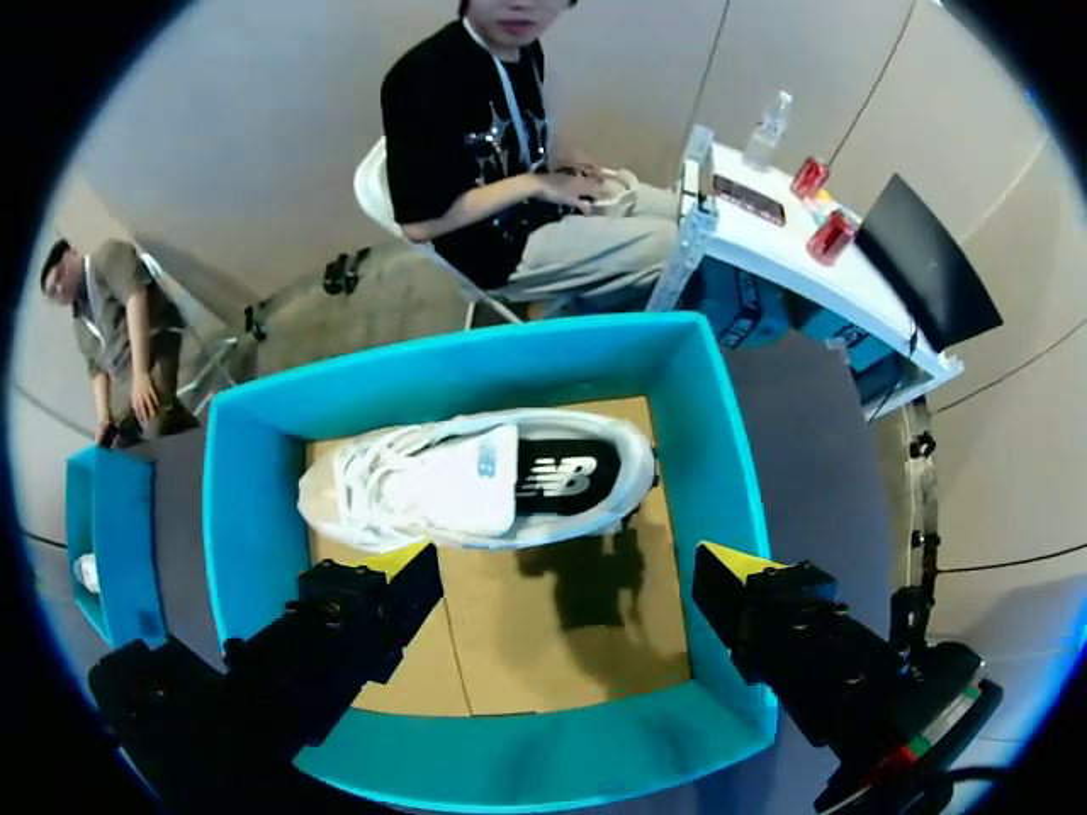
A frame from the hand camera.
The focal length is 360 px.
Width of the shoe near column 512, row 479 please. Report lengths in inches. 3.1 in
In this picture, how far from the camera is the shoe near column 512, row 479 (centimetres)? 20.1 cm
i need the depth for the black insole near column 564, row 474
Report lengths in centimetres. 26.8 cm
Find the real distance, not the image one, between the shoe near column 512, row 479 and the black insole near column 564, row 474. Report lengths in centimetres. 7.3 cm
